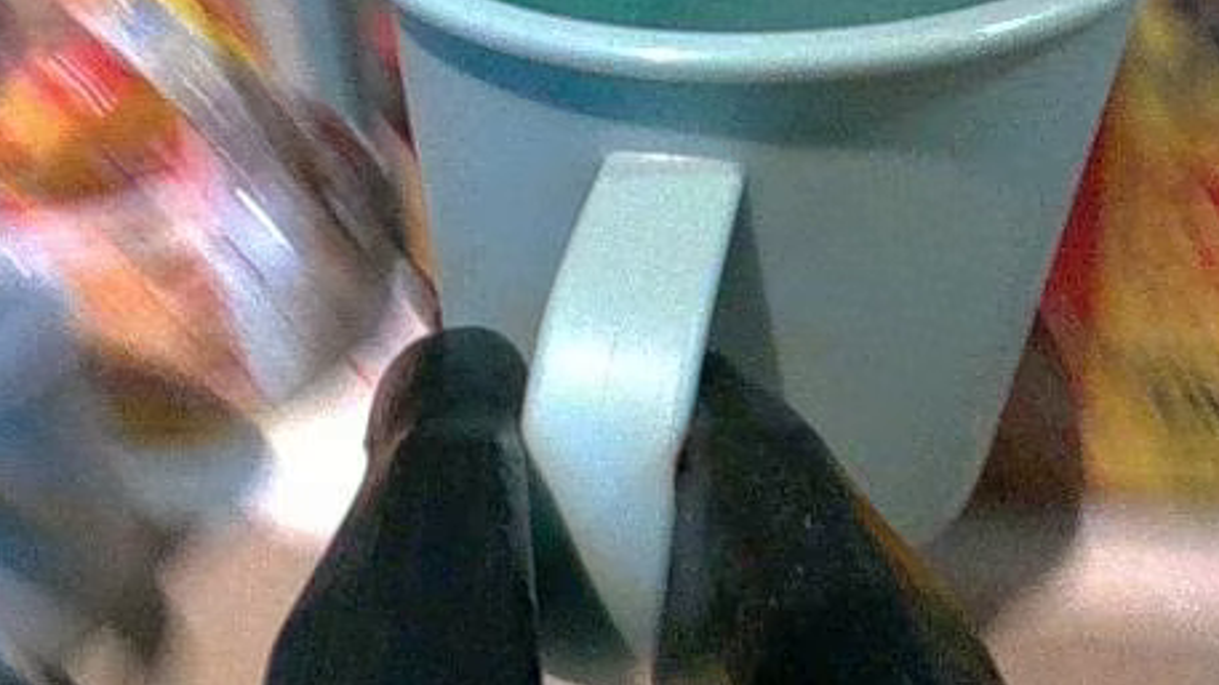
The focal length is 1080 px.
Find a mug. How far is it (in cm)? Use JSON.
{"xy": [780, 166], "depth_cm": 9.1}
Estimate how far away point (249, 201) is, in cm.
30.9
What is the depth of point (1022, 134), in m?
0.095
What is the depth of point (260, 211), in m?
0.311
